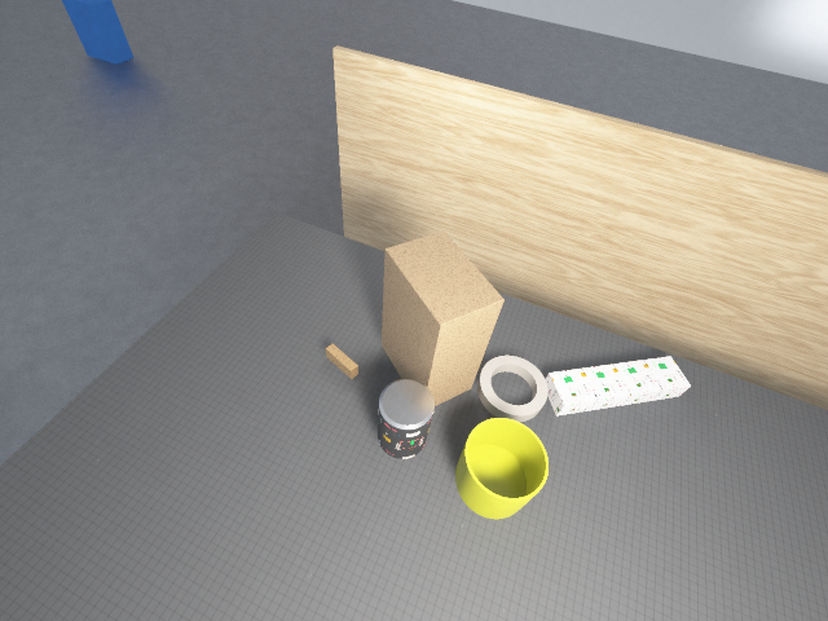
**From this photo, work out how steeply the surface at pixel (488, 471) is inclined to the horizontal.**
0 deg.

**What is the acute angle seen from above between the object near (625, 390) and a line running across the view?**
11 deg.

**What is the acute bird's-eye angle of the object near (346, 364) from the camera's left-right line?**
42 deg.

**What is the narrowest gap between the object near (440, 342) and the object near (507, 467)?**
8.2 cm.

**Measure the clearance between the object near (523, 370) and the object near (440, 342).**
1.1 cm.

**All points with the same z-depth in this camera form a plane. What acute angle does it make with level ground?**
40 deg.

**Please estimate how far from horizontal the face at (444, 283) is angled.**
0 deg.

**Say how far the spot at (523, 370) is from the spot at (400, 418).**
26.8 cm.

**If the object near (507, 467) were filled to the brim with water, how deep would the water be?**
8.2 cm.

